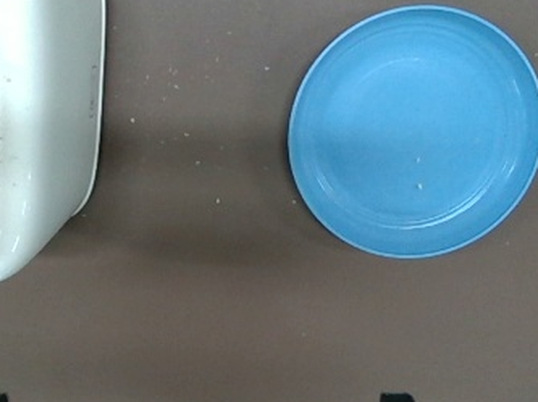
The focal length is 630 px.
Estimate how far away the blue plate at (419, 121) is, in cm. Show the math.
Physical size ≈ 19.8 cm
Opposite edges: (417, 7), (417, 257)
Apparent size = 257 − 7 = 250 px
Depth = focal length × physical size / apparent size = 630 × 19.8 / 250 = 49.9 cm
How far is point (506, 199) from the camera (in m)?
0.50
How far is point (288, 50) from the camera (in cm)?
48.9
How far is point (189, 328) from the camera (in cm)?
54.7
